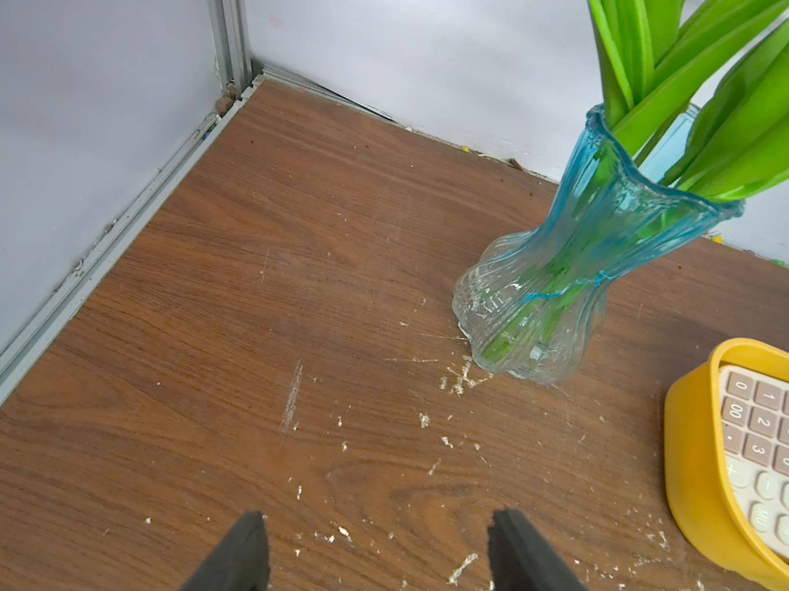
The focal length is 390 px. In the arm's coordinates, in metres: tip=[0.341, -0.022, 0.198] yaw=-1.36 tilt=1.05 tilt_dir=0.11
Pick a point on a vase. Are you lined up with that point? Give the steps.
Vase: at (531, 295)
Going straight down, the gripper lands at: (323, 558)
Gap right in the picture: about 0.128 m
Gap up in the picture: about 0.145 m
Picture right, in the arm's axes = (cos(yaw), sin(yaw)) = (cos(-1.36), sin(-1.36)) = (0.209, -0.978)
Picture up, in the arm's axes = (-sin(yaw), cos(yaw)) = (0.978, 0.209)
Move = gap right * picture right + gap up * picture up = 0.128 * (0.209, -0.978) + 0.145 * (0.978, 0.209) = (0.169, -0.095) m
New position = tip + move = (0.341, -0.022) + (0.169, -0.095) = (0.510, -0.117) m
Length of the move = sqrt(0.169^2 + (-0.095)^2) = 0.194 m
Lined up (within 0.02 m)? 0.194 >= 0.02, so no
